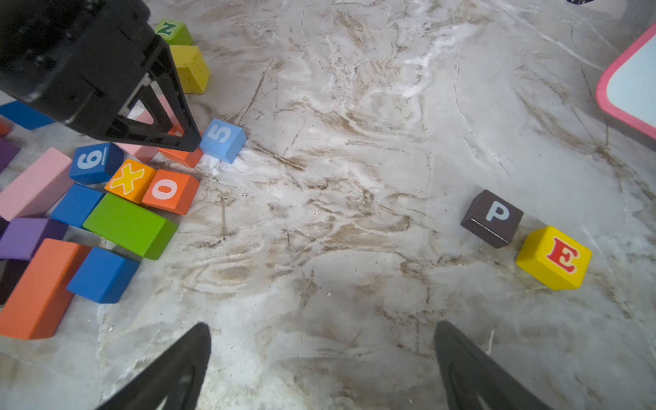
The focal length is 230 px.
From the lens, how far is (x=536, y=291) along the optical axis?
164 millimetres

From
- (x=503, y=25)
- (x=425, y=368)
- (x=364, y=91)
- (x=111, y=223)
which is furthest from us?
(x=503, y=25)

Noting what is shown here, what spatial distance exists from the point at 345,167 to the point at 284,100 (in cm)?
9.6

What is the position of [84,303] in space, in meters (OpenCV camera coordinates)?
(-0.174, 0.068, 0.168)

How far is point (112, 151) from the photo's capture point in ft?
0.666

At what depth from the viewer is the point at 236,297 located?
0.167 m

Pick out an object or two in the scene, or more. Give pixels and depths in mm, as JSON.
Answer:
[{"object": "bare marble table", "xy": [354, 178], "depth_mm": 201}]

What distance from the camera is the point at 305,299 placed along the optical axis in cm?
16.5

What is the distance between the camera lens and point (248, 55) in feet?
0.864

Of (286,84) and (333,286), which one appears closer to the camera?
(333,286)

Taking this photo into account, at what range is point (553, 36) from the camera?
0.862 ft

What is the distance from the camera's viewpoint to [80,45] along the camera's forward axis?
3.82 inches

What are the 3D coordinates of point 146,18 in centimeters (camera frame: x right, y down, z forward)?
(-8.8, -8.6, 11.4)

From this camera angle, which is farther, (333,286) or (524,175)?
(524,175)

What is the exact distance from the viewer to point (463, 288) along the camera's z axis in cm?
16.6

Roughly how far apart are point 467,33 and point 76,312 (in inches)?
17.48

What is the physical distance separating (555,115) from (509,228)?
0.462 feet

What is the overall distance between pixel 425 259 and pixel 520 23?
302 millimetres
